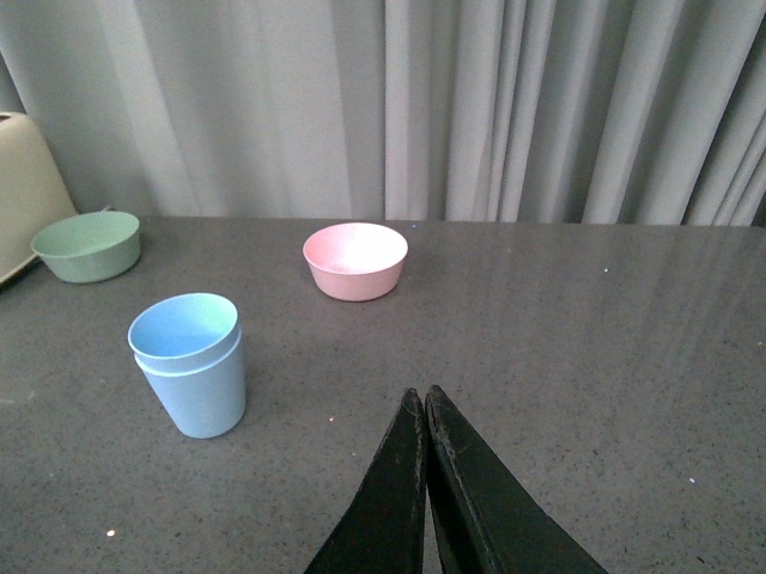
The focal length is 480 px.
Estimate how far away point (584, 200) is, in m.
0.722
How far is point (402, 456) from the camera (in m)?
0.077
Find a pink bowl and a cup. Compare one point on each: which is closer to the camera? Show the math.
Pink bowl: at (354, 260), depth ≈ 60.4 cm
Cup: at (184, 340), depth ≈ 38.6 cm
Depths: 38.6 < 60.4
Closer to the camera: cup
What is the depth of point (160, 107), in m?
0.636
